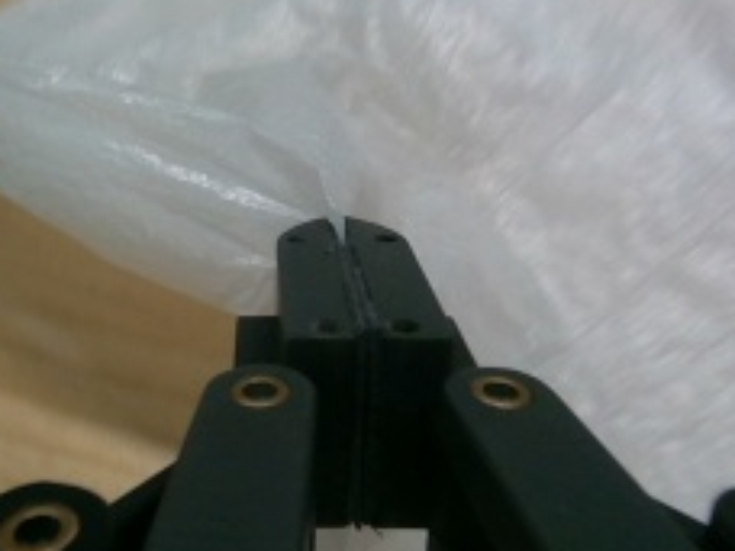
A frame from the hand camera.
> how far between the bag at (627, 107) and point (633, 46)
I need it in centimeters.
about 2.7 centimeters
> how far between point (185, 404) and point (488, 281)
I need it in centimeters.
about 7.6 centimeters
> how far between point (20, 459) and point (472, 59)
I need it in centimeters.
about 16.2 centimeters
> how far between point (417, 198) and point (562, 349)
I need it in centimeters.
about 5.4 centimeters
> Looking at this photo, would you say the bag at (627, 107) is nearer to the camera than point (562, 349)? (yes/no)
no
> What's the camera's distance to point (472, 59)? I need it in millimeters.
about 210 millimeters
